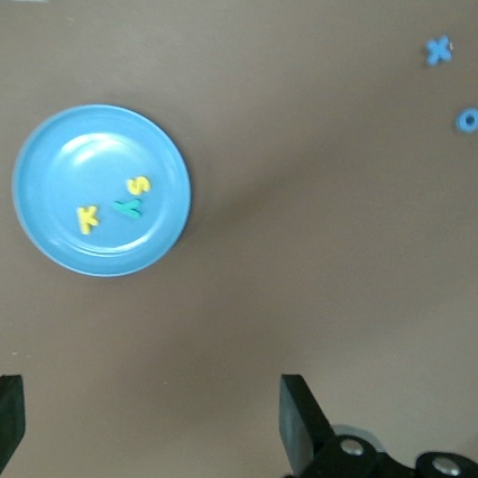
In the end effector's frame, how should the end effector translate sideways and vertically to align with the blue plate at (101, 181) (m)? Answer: 0.082 m left, then 0.077 m up
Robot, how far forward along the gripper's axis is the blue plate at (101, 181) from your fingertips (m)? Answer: 0.349 m
